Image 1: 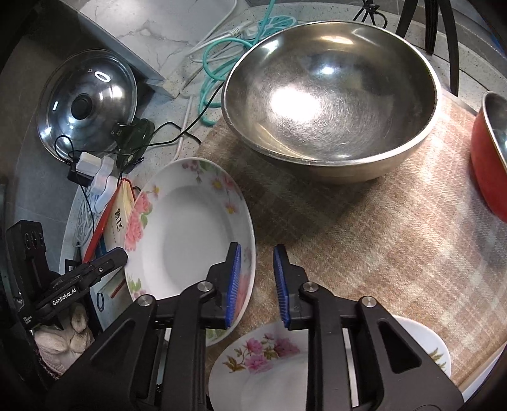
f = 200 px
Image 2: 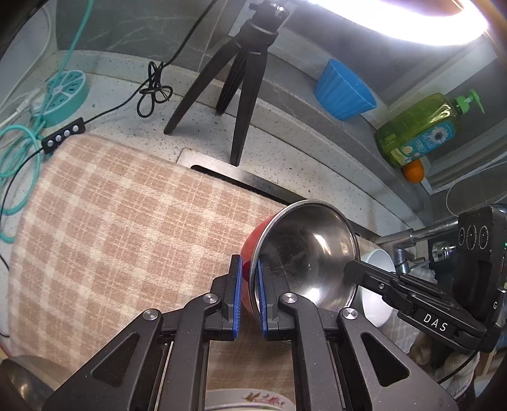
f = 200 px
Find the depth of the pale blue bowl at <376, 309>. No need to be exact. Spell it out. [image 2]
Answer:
Twenty-one centimetres
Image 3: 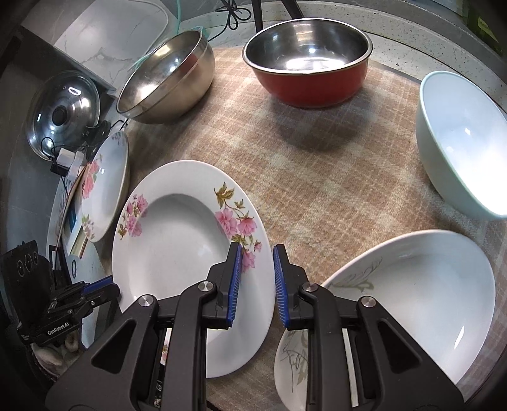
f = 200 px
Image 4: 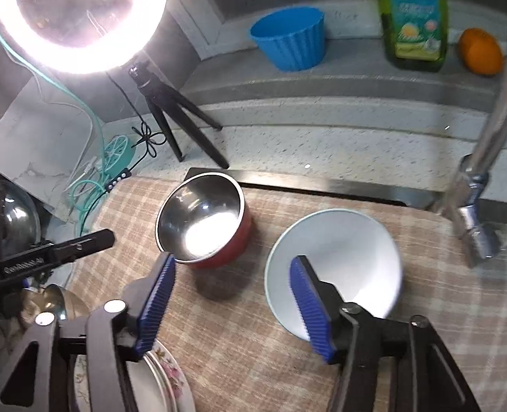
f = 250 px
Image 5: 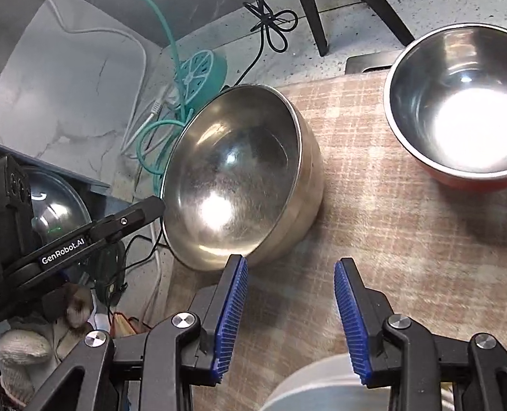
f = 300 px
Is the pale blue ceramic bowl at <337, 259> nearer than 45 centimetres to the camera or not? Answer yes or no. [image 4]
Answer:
Yes
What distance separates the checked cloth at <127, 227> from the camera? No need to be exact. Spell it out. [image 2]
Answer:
Sixteen centimetres
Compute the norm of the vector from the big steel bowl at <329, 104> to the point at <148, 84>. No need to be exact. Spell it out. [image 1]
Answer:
Forty-six centimetres
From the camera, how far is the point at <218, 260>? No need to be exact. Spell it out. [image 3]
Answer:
Fifteen centimetres
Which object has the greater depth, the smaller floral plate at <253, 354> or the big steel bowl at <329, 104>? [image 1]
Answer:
The big steel bowl
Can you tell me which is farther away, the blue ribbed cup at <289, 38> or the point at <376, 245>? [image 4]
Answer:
The blue ribbed cup at <289, 38>
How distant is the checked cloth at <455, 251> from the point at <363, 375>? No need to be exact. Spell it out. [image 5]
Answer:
Thirteen centimetres
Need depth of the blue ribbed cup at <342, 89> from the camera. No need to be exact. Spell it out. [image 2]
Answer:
Twenty-two centimetres
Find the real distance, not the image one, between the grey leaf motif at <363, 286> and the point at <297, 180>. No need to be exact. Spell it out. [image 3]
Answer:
Nine centimetres
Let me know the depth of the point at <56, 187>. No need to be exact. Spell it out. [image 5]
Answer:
Fifty-five centimetres
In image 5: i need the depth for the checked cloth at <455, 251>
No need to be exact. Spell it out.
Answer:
Fifteen centimetres
